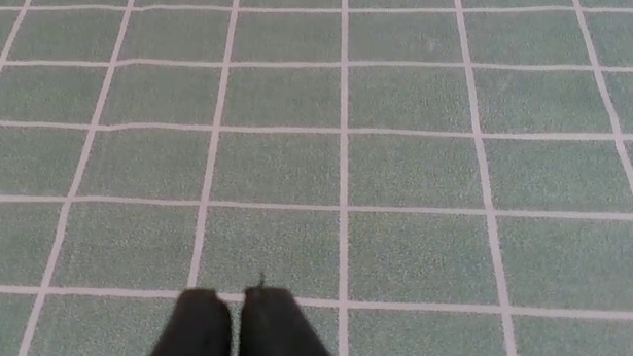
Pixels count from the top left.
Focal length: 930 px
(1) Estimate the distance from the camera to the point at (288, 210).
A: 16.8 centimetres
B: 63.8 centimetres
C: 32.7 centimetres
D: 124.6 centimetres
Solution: C: 32.7 centimetres
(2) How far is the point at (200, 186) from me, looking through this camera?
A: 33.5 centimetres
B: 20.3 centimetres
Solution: A: 33.5 centimetres
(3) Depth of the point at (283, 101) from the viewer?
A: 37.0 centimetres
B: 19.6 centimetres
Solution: A: 37.0 centimetres
